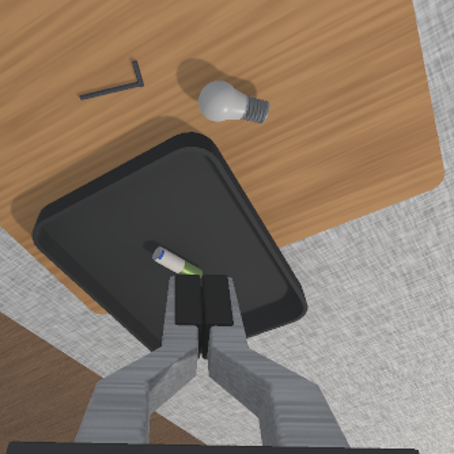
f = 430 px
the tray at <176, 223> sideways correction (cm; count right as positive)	-0.7
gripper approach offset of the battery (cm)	18.9
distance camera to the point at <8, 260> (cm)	41.6
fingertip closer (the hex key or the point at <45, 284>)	hex key
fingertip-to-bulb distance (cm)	17.9
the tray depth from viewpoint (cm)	38.3
